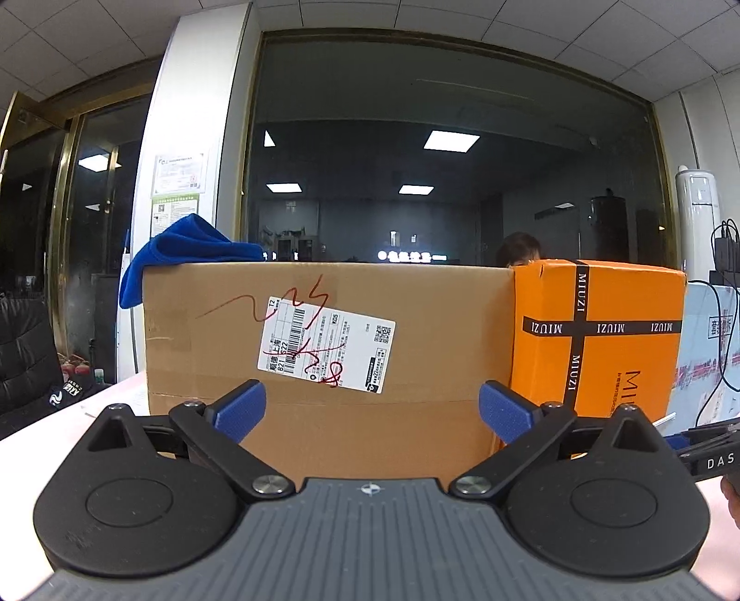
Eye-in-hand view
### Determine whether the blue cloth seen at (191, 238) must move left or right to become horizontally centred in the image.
right

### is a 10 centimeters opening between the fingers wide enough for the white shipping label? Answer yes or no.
yes

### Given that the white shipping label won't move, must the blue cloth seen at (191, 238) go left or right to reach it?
right

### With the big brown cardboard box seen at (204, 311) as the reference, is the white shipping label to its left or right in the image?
right

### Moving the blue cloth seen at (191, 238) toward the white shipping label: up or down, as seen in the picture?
down

